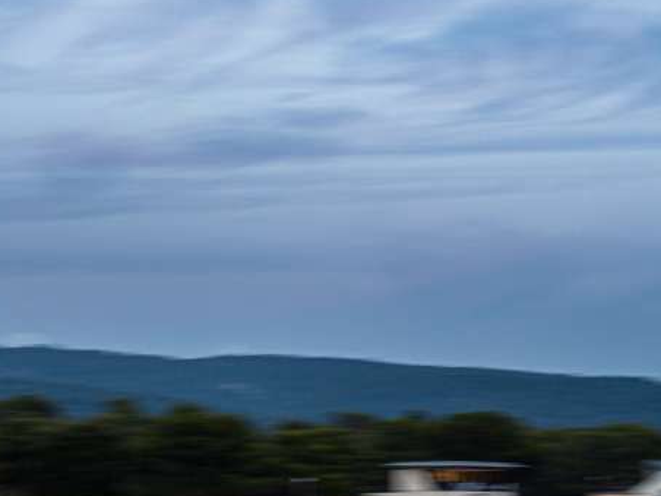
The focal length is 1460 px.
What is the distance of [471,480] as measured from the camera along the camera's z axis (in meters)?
77.2

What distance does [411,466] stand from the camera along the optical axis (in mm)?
76170

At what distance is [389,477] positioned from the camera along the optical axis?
77.3m

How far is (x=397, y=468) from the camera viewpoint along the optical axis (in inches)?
3015
